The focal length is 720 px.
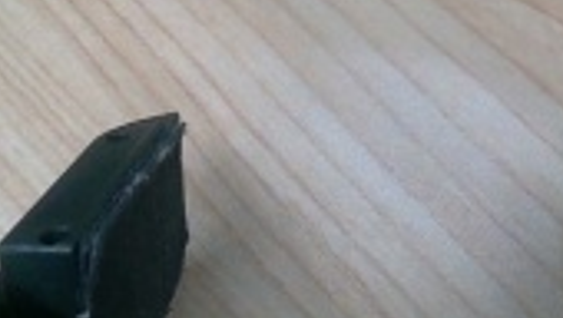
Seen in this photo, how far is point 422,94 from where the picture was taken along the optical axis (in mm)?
120

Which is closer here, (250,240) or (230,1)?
(250,240)

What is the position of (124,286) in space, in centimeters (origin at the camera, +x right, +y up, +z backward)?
(-1.6, -1.3, -7.4)

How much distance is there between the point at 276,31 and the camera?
5.06 inches

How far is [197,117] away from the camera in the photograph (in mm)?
122

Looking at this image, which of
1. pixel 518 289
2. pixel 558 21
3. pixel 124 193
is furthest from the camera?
pixel 558 21

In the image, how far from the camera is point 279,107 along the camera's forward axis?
0.12 meters

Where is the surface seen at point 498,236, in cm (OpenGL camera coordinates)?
(3.3, -1.2, -10.7)

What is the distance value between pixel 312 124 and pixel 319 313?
3.2 centimetres

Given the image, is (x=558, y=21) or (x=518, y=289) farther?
(x=558, y=21)

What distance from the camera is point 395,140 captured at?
11.6 cm

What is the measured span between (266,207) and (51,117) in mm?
41

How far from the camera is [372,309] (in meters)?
0.10

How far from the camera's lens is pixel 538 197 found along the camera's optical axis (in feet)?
0.36

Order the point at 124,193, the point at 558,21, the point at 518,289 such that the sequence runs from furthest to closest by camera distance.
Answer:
the point at 558,21, the point at 518,289, the point at 124,193

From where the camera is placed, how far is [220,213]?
0.370ft

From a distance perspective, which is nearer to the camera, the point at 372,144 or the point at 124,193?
the point at 124,193

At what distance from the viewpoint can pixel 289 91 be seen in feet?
0.40

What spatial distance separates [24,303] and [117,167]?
0.73 inches

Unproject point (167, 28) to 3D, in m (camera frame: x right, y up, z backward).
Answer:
(-0.020, 0.024, -0.131)

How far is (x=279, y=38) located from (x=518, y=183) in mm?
48

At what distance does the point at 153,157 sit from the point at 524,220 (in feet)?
0.19
